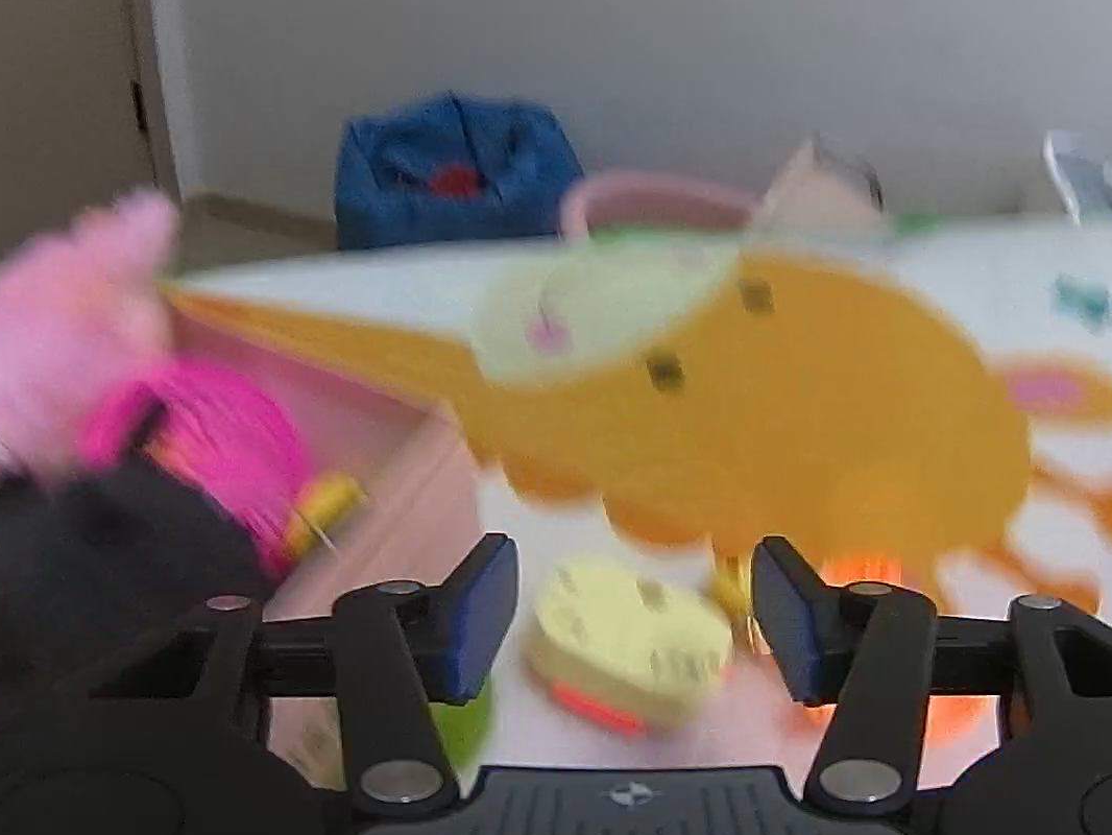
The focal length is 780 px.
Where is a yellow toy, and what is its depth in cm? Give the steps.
Position in the image: (628, 649)
Edges: (535, 614), (717, 685)
Size in the image = √((717 - 535)² + (685 - 614)²) = 195 px
True size ≈ 5.3 cm
Depth = focal length × true size / size in the image = 780 × 5.3 / 195 = 21.2 cm
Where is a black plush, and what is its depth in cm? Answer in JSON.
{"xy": [89, 565], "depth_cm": 12.9}
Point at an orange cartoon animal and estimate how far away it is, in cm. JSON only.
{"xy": [732, 395], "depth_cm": 30.9}
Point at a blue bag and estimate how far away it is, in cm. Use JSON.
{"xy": [449, 169], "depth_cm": 115.5}
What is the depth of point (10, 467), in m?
0.157
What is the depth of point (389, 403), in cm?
21.9
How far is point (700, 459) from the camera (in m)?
0.288
